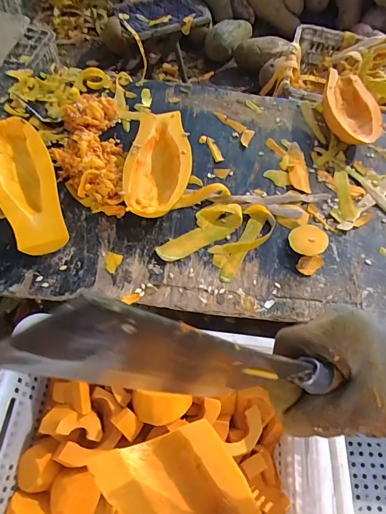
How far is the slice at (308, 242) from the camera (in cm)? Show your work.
Edges: (288, 240), (328, 240)
Real size ≈ 8.1 cm
Apparent size = 328 − 288 = 40 px
Focal length ≈ 380 px
Depth = focal length × real size / apparent size = 380 × 8.1 / 40 = 77.0 cm
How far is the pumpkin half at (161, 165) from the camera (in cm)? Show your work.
Edges: (176, 111), (144, 217)
Real size ≈ 23.2 cm
Apparent size = √((176 − 144)² + (217 − 111)²) = 111 px
Depth = focal length × real size / apparent size = 380 × 23.2 / 111 = 79.4 cm
